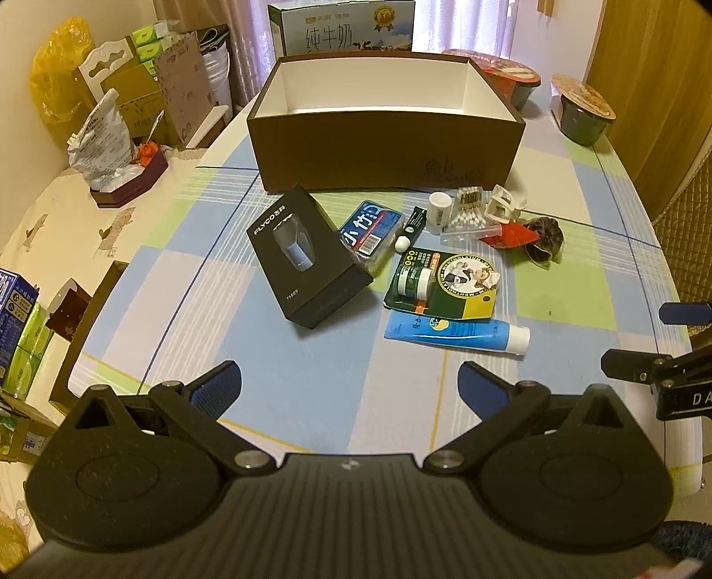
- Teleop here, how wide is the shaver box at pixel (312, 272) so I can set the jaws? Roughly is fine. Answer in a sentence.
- The estimated width of the shaver box at pixel (312, 272) is 8 centimeters.
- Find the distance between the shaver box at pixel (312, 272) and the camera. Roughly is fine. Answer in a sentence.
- In this image, the depth of the shaver box at pixel (312, 272) is roughly 29 centimeters.
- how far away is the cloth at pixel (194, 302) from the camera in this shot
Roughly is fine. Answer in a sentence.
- From the viewpoint of this photo, the cloth at pixel (194, 302) is 34 centimeters away.
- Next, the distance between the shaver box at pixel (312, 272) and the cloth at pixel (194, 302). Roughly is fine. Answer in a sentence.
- Measured in 3D, the distance from the shaver box at pixel (312, 272) to the cloth at pixel (194, 302) is 15 centimeters.
